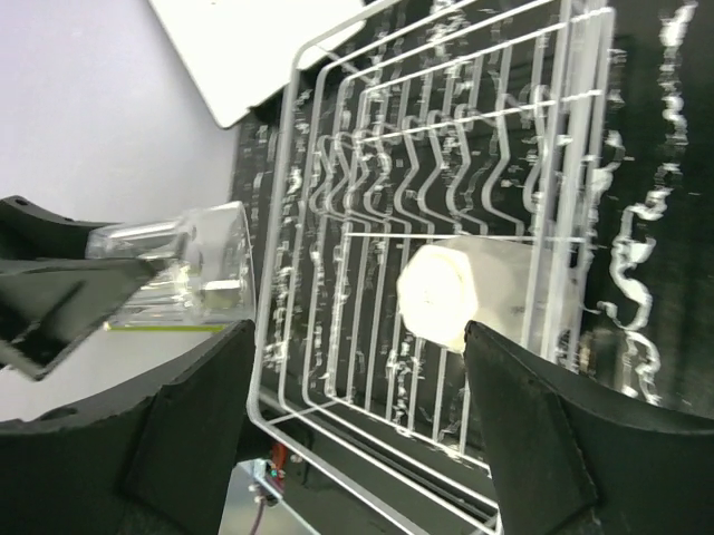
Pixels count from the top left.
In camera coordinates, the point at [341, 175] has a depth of fifty-seven centimetres.
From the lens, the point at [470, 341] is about fourteen centimetres away.
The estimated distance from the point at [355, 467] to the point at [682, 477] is forty-nine centimetres.
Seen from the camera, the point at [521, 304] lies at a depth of twenty-six centimetres.
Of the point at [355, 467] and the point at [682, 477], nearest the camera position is the point at [682, 477].
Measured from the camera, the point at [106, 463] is six centimetres away.
